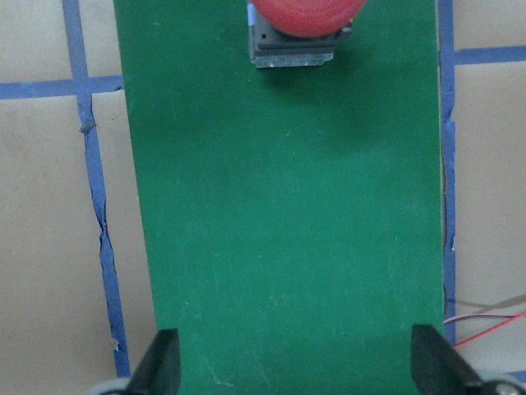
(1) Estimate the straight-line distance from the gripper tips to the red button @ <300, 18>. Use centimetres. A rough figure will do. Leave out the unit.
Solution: 12
